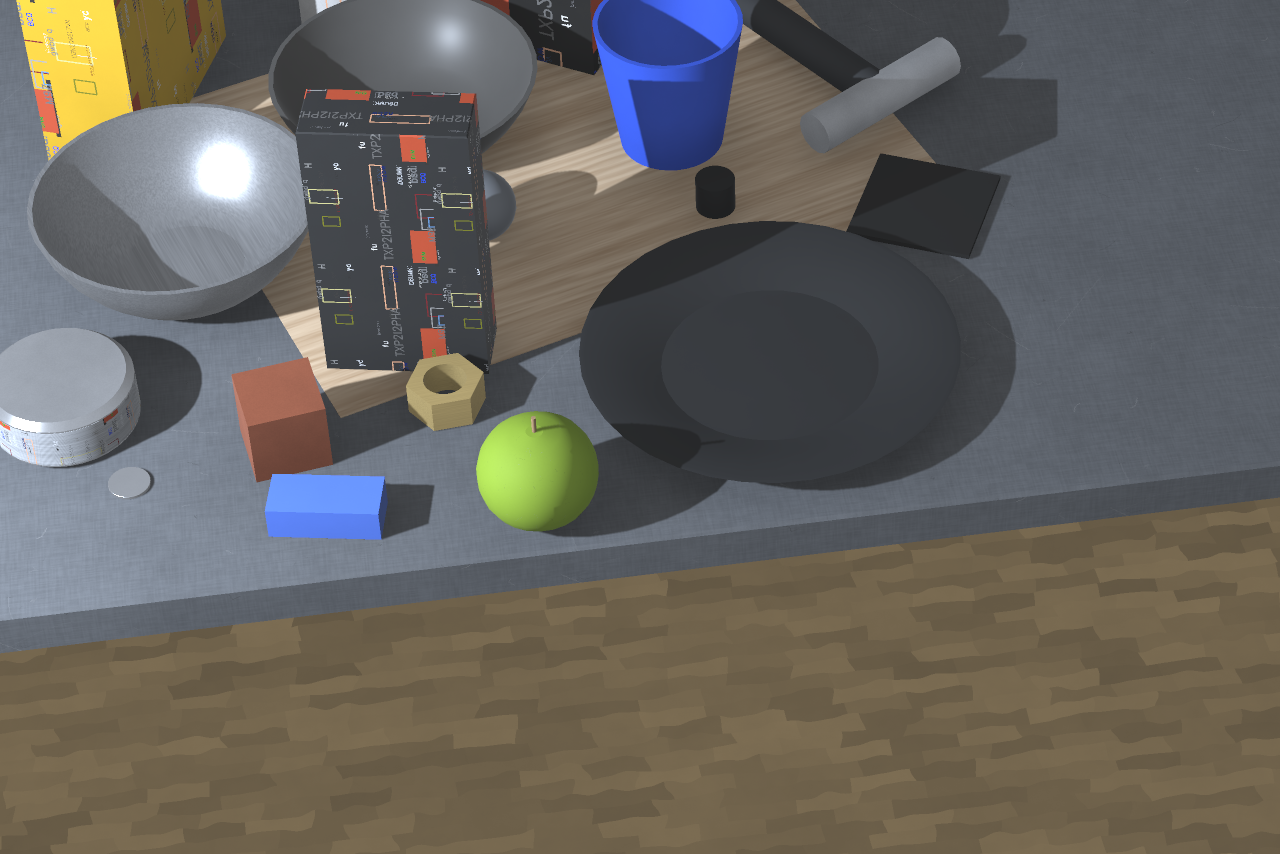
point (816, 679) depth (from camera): 2.81 metres.
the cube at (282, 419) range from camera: 1.89 metres.
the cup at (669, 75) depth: 2.03 metres.
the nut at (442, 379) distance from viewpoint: 1.96 metres.
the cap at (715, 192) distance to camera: 2.05 metres.
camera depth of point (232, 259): 2.05 metres.
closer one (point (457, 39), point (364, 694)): Point (457, 39).
